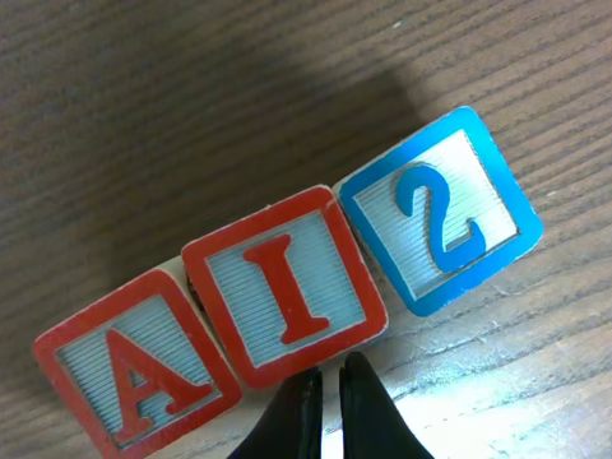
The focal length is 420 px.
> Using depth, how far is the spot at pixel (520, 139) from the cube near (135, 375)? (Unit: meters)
0.103
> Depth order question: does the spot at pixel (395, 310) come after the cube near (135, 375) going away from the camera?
yes
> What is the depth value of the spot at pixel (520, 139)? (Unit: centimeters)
10.3
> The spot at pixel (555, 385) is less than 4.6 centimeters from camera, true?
no
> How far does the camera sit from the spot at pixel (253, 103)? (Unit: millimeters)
103
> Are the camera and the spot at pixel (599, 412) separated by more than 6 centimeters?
yes
